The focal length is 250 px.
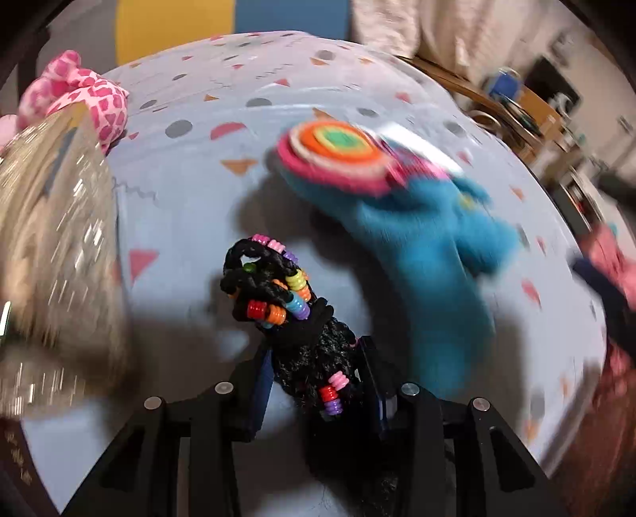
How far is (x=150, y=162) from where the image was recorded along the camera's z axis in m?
0.173

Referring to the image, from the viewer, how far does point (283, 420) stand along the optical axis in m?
0.109

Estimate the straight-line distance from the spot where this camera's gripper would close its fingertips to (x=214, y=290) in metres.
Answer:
0.065

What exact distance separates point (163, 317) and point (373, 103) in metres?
0.356

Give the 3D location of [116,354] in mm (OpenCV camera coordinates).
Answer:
(-100, 39, 88)

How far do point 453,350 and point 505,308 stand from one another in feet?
0.381

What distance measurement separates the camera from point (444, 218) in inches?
4.46

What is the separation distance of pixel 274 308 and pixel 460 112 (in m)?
0.641

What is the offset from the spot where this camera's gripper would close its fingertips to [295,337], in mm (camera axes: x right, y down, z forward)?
(-7, -11, -36)

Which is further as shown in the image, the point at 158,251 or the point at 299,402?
the point at 158,251

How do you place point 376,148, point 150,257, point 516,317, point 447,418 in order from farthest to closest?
point 516,317 → point 150,257 → point 376,148 → point 447,418

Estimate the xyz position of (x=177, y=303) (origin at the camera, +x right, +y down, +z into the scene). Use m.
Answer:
(-0.082, 0.015, 0.127)

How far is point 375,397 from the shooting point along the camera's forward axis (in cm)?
6.9

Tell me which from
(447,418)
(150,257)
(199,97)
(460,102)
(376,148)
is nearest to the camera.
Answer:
(447,418)

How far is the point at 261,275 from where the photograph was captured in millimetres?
93

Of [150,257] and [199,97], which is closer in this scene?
[150,257]

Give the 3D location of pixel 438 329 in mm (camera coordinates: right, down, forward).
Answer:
(59, 25, 106)

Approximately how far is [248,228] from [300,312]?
8.7 centimetres

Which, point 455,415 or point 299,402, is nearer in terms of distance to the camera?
point 455,415

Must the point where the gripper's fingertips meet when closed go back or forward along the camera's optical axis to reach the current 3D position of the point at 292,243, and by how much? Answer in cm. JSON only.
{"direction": "forward", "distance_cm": 2.7}

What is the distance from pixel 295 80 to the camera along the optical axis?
0.880 feet

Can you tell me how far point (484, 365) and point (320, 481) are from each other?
5.28 inches

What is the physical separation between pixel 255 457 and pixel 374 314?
4.19 inches

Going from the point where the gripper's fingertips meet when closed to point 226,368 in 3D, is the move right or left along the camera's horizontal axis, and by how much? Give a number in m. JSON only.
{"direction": "left", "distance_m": 0.047}

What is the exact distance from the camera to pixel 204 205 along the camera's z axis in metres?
0.161

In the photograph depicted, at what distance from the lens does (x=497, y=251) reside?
0.130 m

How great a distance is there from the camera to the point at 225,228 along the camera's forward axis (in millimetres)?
155
